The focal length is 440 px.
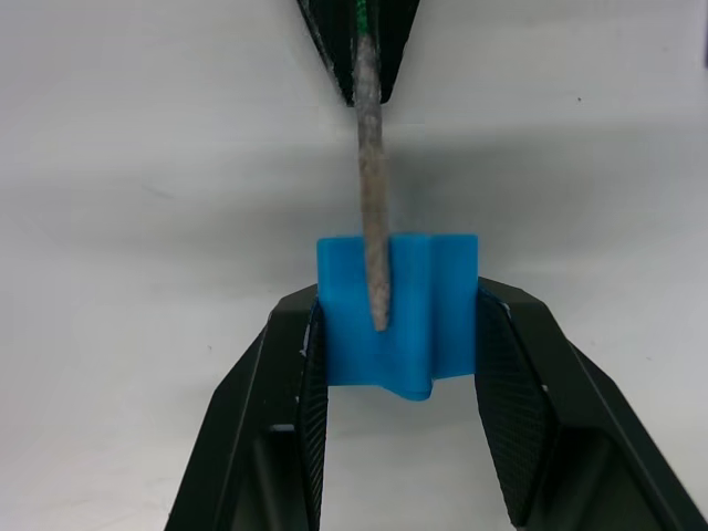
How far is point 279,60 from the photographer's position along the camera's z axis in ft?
0.323

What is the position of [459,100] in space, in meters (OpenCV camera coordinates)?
(0.025, -0.038, 0.101)

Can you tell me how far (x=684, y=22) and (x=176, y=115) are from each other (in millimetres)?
124

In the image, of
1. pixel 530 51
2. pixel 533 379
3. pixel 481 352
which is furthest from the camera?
pixel 530 51

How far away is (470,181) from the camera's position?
4.05 inches

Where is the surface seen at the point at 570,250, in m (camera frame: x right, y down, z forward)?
(0.053, -0.003, 0.105)

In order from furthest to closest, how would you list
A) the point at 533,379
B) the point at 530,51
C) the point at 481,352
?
the point at 530,51 > the point at 481,352 > the point at 533,379

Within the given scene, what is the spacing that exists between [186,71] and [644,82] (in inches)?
4.31

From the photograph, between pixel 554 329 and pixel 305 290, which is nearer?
pixel 554 329

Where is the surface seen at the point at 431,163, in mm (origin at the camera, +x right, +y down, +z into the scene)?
(18, -23, 102)

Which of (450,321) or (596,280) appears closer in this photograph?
(450,321)

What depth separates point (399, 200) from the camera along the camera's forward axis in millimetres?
102

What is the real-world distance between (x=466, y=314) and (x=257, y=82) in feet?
0.226

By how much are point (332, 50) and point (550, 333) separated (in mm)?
69

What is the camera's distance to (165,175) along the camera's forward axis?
0.099 metres

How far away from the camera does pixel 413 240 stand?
0.076 m

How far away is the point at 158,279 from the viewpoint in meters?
0.101

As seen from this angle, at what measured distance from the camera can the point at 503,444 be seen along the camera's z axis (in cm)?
7.4

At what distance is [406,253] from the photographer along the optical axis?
0.076m

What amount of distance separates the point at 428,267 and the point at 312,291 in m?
0.025

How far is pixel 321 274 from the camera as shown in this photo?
0.082m

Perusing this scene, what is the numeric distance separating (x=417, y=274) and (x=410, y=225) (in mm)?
29

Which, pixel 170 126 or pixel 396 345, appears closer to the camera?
pixel 396 345
